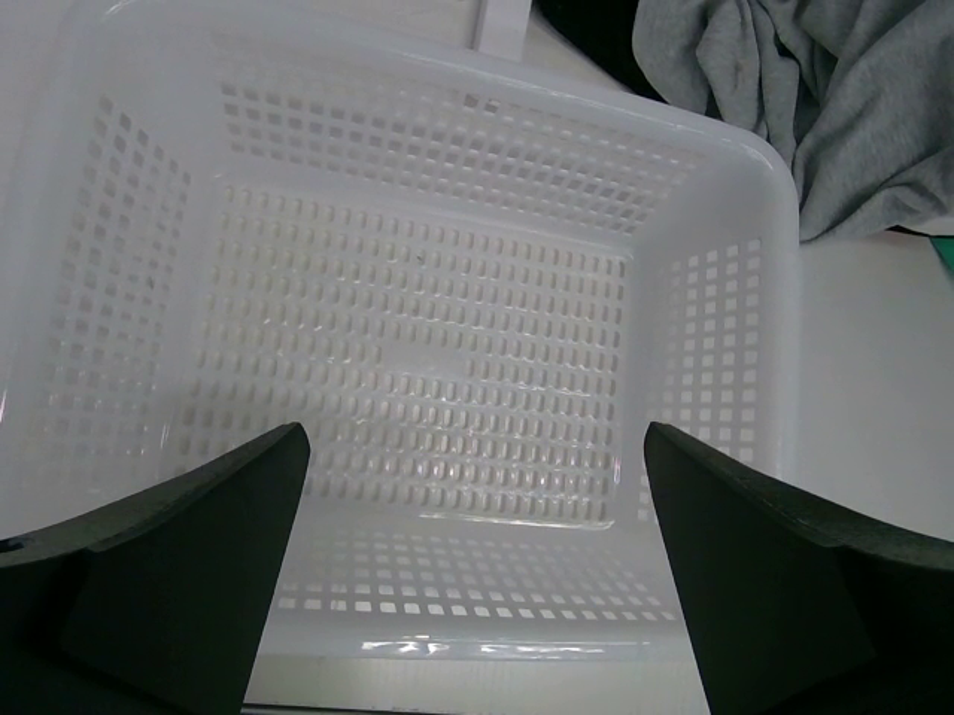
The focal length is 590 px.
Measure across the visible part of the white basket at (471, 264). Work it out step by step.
True size: about 26.7 cm
Edge pixels: (311, 655), (472, 54)
Size in pixels = sqrt((472 - 311)^2 + (655 - 54)^2) = 622 px
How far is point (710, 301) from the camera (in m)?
0.338
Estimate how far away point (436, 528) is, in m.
0.336
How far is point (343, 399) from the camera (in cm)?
33.7
